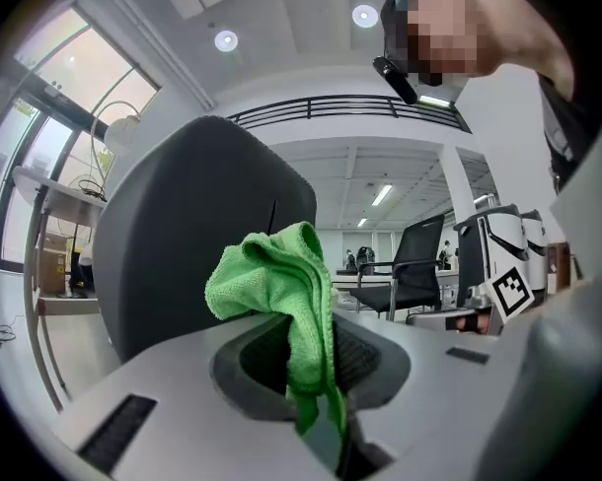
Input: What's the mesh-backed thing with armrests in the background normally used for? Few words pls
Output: Sitting on, e.g. at a desk
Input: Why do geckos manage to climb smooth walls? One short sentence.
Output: Their toe pads are covered in tiny hairs that cling to surfaces.
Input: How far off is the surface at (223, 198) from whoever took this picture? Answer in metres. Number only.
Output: 0.169
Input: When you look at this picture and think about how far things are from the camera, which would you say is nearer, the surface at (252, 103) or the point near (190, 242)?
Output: point near (190, 242)
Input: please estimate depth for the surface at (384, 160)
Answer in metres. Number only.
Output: 2.533
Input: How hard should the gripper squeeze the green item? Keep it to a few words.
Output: Firmly is fine, it's soft fabric
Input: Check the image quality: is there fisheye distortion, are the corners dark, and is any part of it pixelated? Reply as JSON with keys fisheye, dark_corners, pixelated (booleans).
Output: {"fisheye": true, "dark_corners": true, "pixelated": true}
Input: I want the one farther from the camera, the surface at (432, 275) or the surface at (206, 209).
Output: surface at (432, 275)
